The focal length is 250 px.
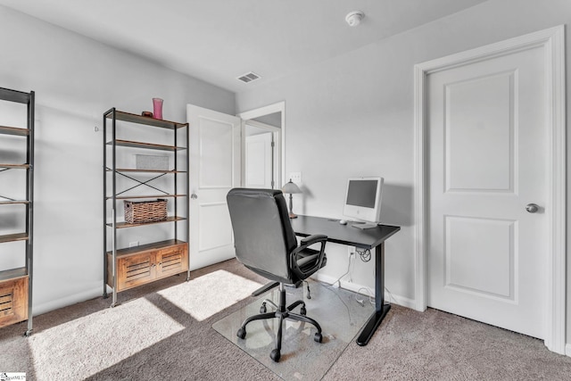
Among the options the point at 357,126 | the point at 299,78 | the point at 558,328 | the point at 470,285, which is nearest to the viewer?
the point at 558,328

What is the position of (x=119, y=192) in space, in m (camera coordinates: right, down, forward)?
(-1.70, 0.02, 2.57)

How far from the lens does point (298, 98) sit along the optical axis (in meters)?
3.00

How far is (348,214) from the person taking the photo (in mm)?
2295

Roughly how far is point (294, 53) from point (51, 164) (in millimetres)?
2494

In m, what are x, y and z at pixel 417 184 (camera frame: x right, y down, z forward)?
(1.14, -0.05, 2.16)

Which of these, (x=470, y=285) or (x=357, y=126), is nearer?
(x=470, y=285)

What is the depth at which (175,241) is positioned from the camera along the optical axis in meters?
2.91

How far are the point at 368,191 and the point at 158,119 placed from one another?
2.22m

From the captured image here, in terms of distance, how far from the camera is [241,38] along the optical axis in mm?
2355

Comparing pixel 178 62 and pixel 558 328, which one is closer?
pixel 558 328

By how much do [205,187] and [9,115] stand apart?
70.6 inches

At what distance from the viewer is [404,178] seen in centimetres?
224

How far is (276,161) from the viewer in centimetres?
464

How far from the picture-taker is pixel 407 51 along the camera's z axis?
222 centimetres

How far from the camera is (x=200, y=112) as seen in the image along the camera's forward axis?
124 inches

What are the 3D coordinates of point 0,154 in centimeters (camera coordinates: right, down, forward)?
(-223, -28, 195)

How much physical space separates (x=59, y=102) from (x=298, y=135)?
7.54 ft

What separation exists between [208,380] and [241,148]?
285 centimetres

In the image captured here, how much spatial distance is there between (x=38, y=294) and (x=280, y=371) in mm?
2167

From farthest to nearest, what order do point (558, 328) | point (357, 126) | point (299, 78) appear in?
point (299, 78) → point (357, 126) → point (558, 328)

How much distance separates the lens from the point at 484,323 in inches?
77.3

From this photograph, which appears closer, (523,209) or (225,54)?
(523,209)
